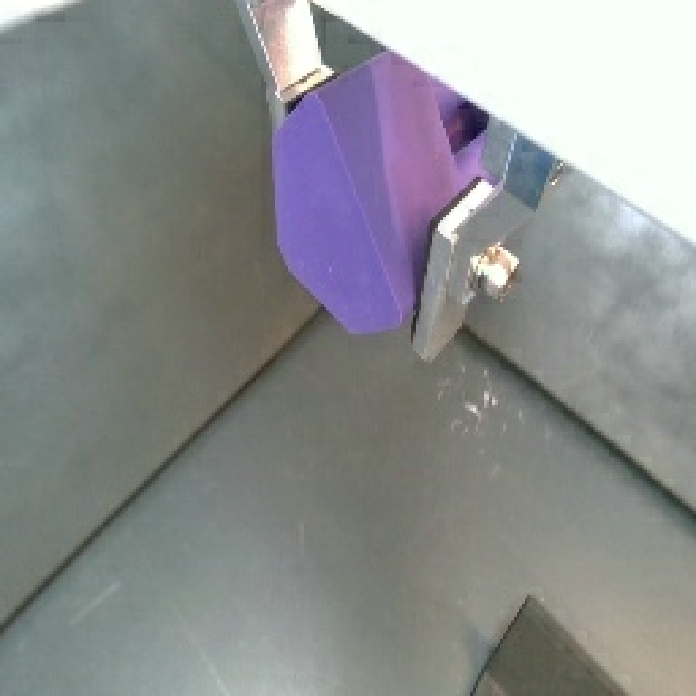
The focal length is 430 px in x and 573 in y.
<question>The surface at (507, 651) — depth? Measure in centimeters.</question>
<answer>approximately 22.2 centimeters</answer>
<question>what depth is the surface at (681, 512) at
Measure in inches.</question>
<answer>approximately 10.9 inches</answer>
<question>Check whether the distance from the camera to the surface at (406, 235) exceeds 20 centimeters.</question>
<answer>nope</answer>
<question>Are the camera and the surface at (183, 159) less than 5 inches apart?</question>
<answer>nope</answer>
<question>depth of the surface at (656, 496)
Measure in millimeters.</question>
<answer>approximately 282 millimeters</answer>
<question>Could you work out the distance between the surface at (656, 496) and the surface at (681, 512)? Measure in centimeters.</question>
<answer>approximately 1.5 centimeters</answer>
